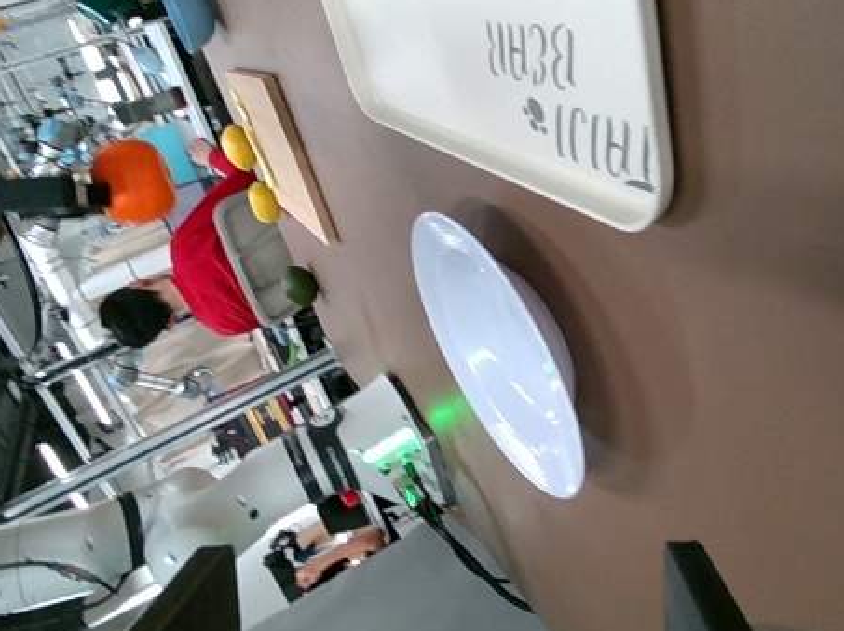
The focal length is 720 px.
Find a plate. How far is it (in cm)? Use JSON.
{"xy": [496, 352], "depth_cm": 56.0}
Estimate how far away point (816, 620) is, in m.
0.343
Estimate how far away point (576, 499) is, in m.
0.584
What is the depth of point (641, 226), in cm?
30.7
